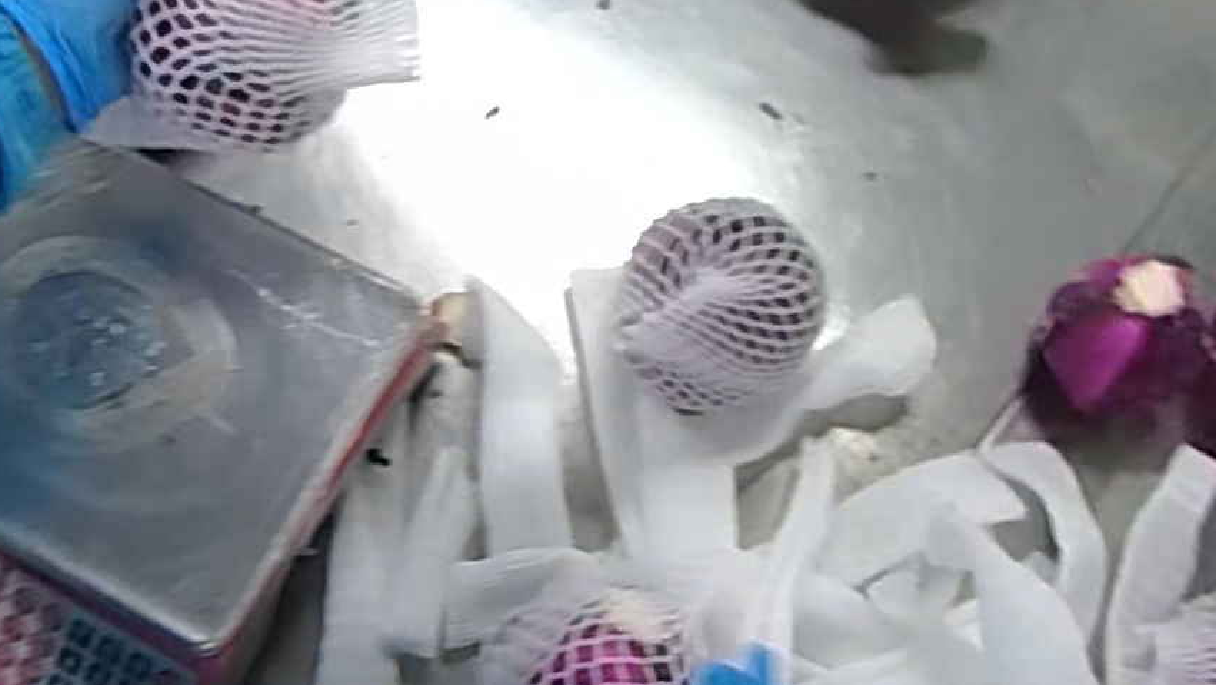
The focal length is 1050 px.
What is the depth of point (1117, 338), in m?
0.623
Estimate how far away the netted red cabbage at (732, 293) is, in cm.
62.1
